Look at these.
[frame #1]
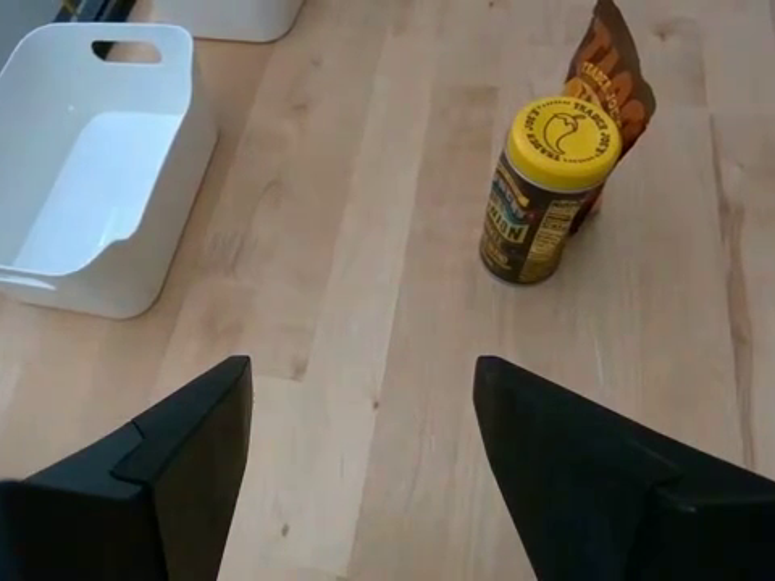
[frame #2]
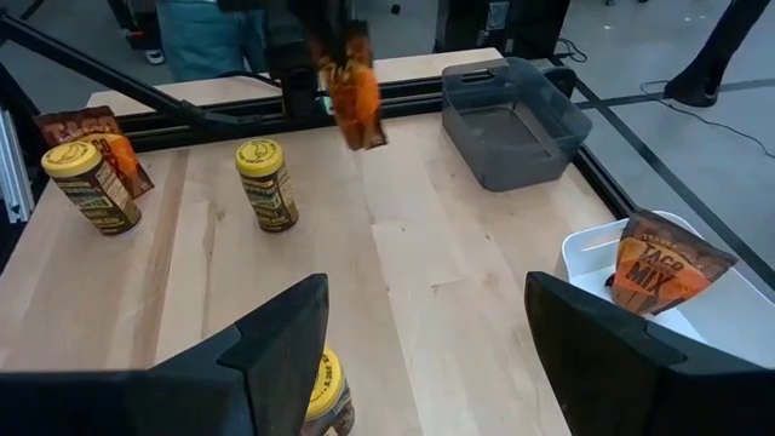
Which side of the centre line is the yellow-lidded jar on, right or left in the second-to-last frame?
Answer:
Right.
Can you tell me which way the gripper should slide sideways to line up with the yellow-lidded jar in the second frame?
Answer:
Left.
